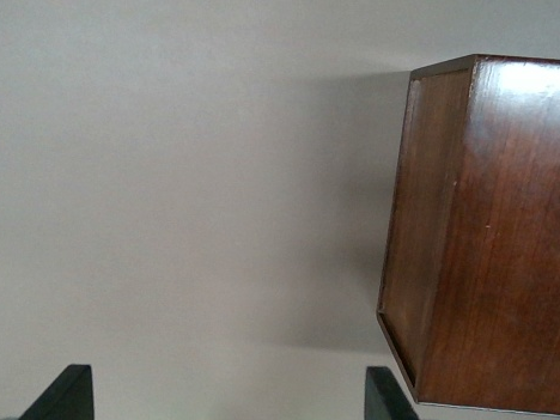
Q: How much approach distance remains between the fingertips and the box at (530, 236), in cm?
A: 26.9
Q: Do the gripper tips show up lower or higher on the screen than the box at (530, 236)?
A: lower
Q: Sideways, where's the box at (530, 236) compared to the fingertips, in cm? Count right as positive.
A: 26.5
